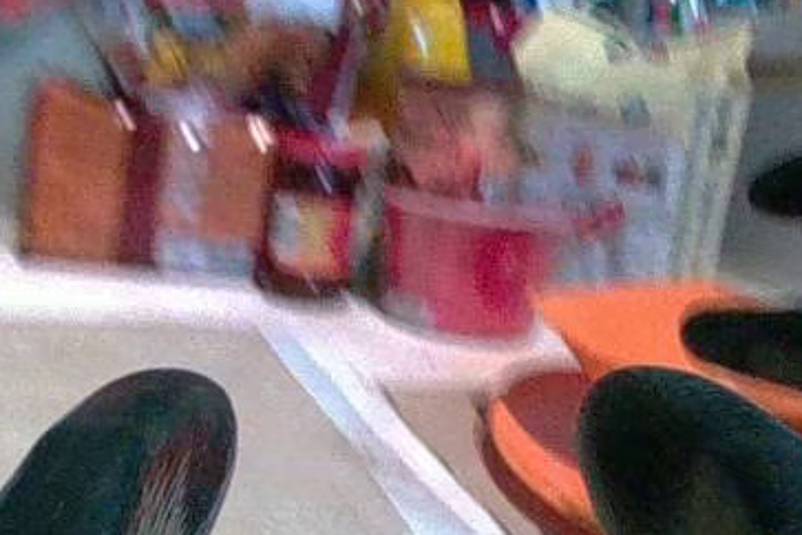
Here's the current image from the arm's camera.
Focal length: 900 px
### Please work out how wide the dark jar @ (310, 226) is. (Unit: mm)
That'd be about 57 mm.

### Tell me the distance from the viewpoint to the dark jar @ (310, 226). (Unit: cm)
The dark jar @ (310, 226) sits about 56.8 cm away.

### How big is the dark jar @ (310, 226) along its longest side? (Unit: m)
Roughly 0.105 m.

